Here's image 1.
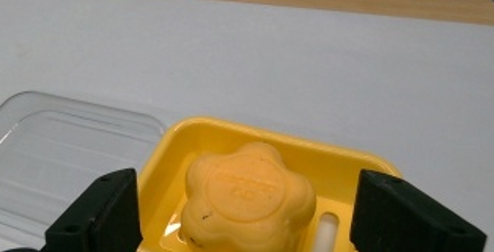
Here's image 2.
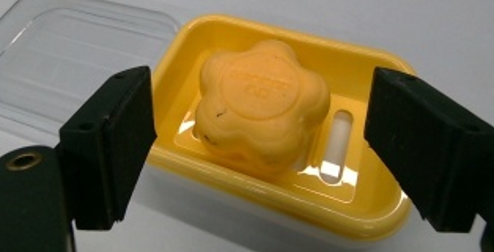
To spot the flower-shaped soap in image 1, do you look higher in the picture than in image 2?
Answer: No.
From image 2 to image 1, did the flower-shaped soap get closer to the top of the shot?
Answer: No.
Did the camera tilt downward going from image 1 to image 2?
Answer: Yes.
